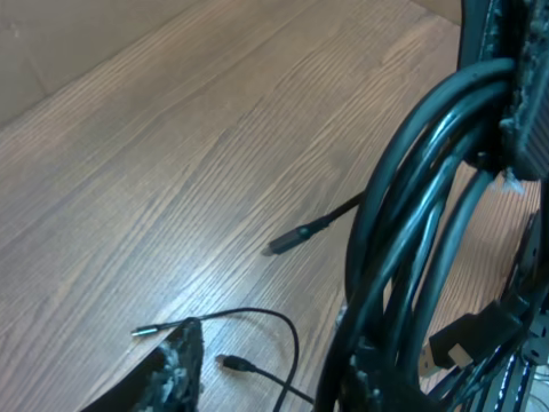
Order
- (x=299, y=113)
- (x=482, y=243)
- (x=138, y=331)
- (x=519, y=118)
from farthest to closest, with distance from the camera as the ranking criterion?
1. (x=299, y=113)
2. (x=482, y=243)
3. (x=138, y=331)
4. (x=519, y=118)

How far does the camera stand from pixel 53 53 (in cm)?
56.1

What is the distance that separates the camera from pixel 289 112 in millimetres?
648

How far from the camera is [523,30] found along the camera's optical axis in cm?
8.4

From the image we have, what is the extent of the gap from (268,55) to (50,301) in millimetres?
549

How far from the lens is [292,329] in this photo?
1.546 feet

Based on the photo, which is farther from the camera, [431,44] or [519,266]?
[431,44]

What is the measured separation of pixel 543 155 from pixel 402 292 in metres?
0.045

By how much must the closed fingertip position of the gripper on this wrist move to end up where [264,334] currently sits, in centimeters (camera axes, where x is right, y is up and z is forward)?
(-1.1, -12.7, 36.9)

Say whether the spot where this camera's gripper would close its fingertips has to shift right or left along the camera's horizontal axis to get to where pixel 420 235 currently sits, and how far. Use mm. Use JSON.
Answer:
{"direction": "right", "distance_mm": 35}

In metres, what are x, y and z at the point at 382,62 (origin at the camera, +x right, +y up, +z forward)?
(0.219, 0.291, 0.751)

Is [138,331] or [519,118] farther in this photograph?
[138,331]

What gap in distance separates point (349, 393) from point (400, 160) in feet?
0.171

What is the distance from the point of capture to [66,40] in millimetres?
569

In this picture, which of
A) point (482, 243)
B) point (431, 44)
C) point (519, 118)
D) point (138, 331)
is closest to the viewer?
point (519, 118)

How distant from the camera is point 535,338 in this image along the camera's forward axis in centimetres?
47.8

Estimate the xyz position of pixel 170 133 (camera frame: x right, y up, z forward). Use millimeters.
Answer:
(-165, 116, 592)

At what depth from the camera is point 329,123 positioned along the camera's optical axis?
2.130 ft

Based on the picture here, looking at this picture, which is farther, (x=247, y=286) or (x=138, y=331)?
(x=247, y=286)

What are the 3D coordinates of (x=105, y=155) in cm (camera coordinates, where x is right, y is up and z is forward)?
(-25.3, 7.6, 55.5)

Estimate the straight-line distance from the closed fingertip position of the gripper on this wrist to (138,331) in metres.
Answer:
0.402

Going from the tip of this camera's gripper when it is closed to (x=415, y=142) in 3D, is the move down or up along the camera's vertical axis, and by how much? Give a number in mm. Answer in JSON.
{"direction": "up", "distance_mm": 48}

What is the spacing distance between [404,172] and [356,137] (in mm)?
578

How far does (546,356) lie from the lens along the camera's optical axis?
0.474 meters

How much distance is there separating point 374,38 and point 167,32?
42.5cm

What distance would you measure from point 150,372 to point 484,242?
621mm

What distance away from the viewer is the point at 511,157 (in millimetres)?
83
